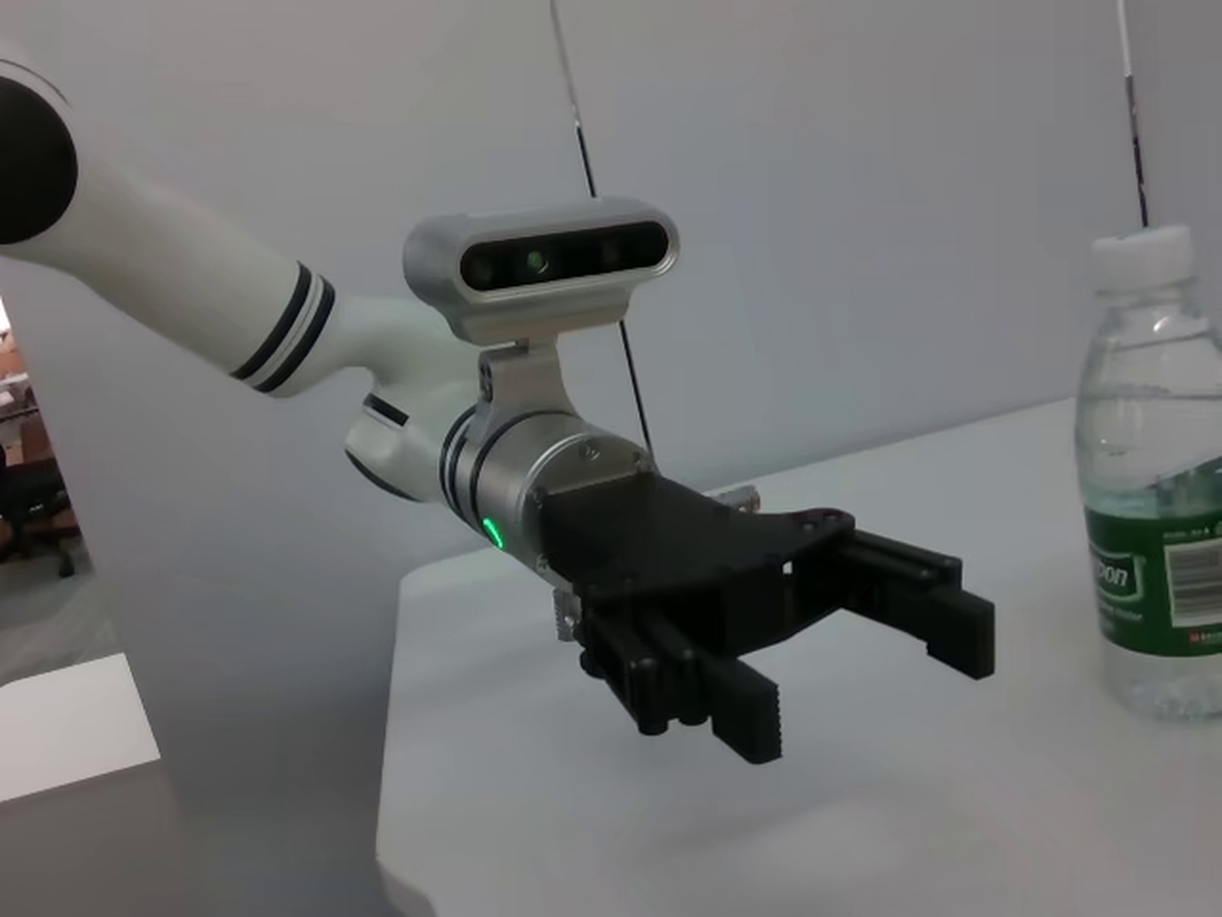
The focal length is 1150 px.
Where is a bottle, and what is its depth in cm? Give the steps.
Location: (1154, 516)
Endpoints: (1147, 230), (1147, 715)
Apparent span = 715 - 230 = 485 px
Real span ≈ 18.0 cm
Depth = focal length * real span / apparent span = 1150 * 18.0 / 485 = 42.7 cm
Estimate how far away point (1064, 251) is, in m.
0.877
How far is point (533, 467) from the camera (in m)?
0.402
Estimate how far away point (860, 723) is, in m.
0.475
